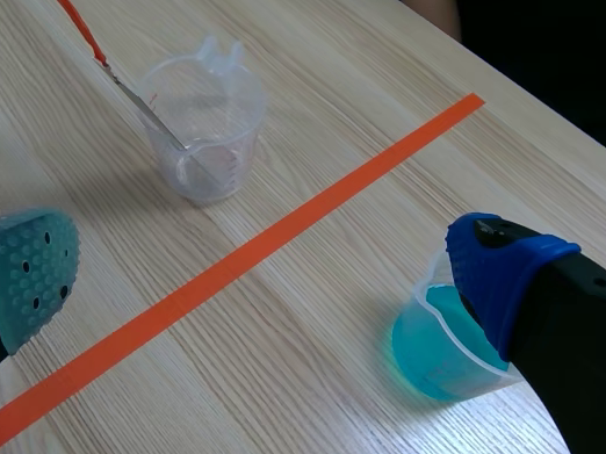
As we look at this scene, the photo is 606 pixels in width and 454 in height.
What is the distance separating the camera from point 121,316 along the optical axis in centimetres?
32.1

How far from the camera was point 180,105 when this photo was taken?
1.243 feet

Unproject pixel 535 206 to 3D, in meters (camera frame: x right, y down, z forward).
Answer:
(0.226, -0.020, 0.437)

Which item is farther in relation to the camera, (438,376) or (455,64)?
(455,64)

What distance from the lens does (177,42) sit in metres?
0.481

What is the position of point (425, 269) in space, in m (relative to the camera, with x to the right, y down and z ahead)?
(0.102, 0.036, 0.380)

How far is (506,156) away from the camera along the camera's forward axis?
46.8cm

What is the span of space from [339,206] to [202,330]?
158 millimetres

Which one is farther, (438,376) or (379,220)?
(379,220)

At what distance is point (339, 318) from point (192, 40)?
1.118ft

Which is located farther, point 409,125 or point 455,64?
point 455,64

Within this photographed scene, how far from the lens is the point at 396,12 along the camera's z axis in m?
0.578

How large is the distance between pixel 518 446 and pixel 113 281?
31.1 cm

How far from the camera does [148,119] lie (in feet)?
1.030

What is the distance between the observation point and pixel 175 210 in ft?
1.223

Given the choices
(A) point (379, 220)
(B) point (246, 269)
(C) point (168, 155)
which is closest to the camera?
(C) point (168, 155)

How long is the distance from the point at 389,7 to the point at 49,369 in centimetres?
54.8

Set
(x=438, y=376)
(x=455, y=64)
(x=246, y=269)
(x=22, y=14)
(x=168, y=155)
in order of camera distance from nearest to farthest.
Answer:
1. (x=438, y=376)
2. (x=168, y=155)
3. (x=246, y=269)
4. (x=22, y=14)
5. (x=455, y=64)

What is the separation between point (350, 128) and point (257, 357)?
24.5 cm

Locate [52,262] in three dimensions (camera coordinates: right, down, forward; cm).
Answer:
(-5.5, 0.8, 10.0)

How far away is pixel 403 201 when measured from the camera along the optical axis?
415 millimetres

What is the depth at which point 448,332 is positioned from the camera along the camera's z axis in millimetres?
254

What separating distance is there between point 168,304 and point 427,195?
0.814 ft
